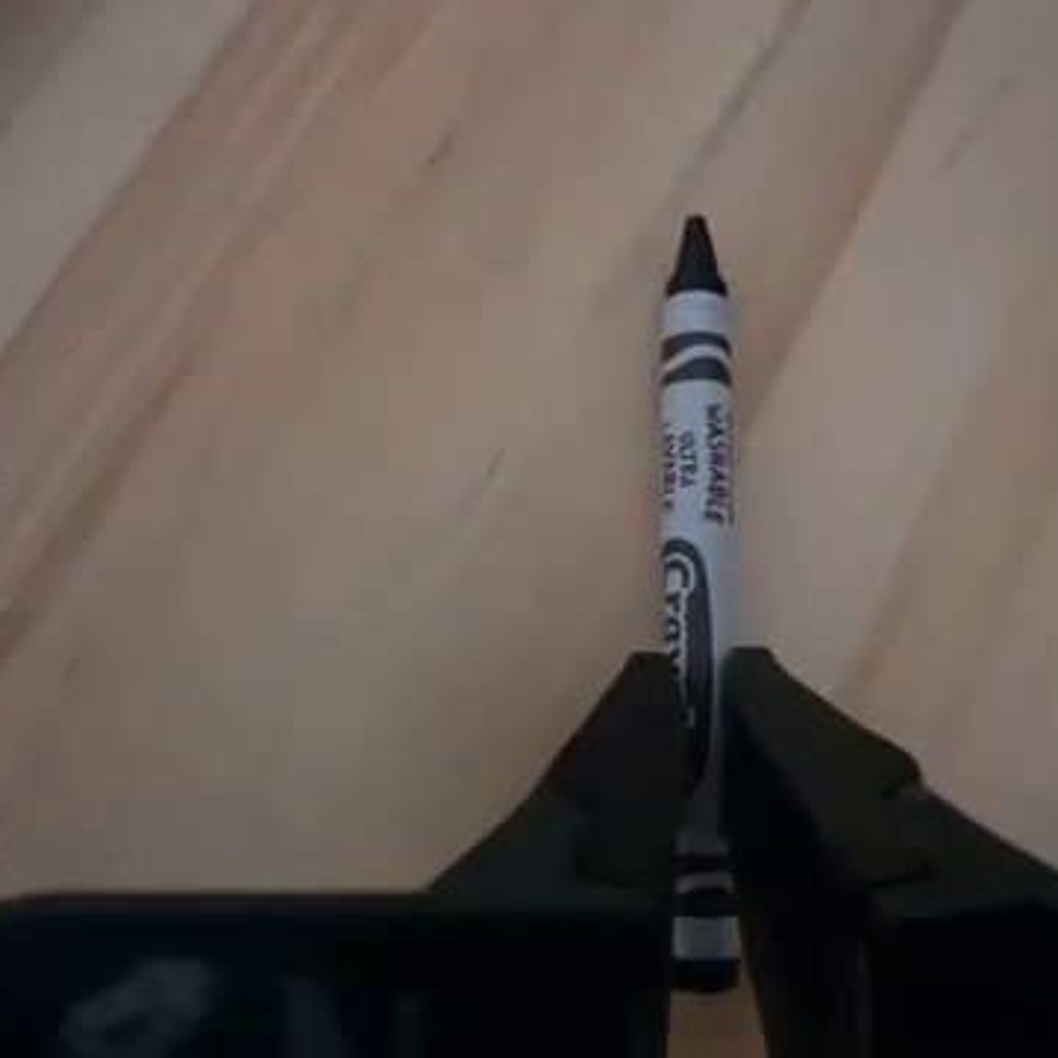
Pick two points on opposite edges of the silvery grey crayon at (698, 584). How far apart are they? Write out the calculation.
Physical span ≈ 8.7 cm
Edge pixels: (694, 218), (703, 988)
Span in the image = √((703 − 694)² + (988 − 218)²) = 770 px
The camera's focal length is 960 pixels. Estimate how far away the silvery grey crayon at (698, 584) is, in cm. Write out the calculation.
Depth = focal length × physical span / span in the image = 960 × 8.7 / 770 = 10.8 cm
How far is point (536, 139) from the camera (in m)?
0.12
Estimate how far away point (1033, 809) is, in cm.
10.4
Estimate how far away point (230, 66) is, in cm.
12.5
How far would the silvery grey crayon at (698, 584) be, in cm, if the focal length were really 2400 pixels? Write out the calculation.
Depth = focal length × physical span / span in the image = 2400 × 8.7 / 770 = 27.1 cm
